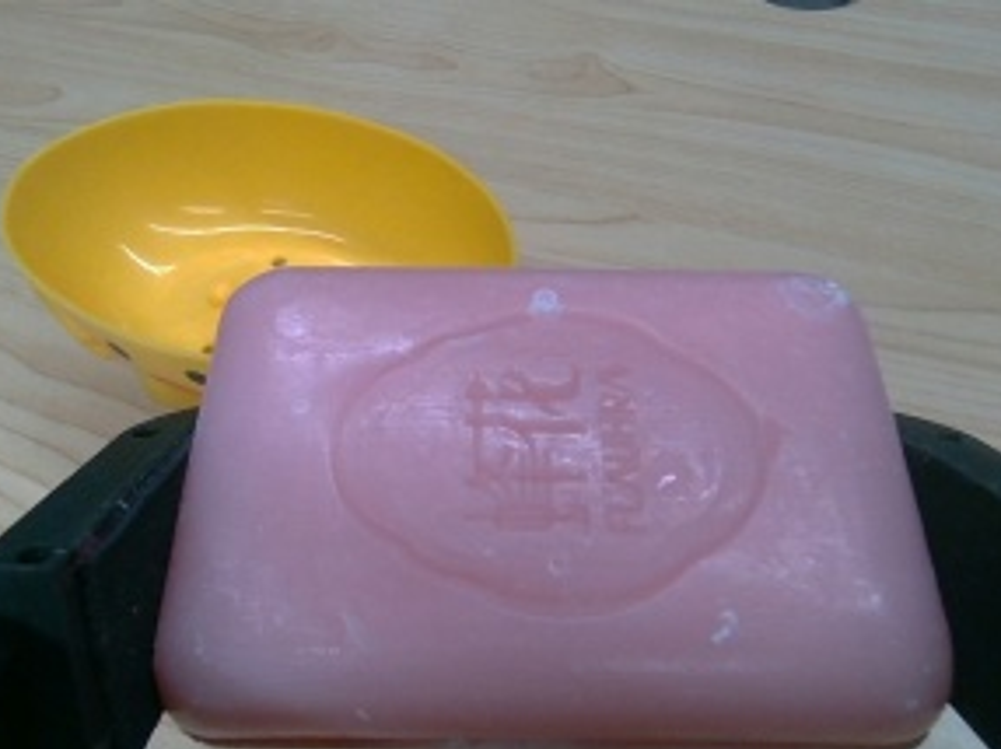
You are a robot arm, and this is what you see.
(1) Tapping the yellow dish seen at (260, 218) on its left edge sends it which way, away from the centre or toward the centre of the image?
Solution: toward the centre
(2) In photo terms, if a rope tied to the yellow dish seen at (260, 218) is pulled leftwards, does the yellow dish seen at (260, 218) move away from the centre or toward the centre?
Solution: away from the centre
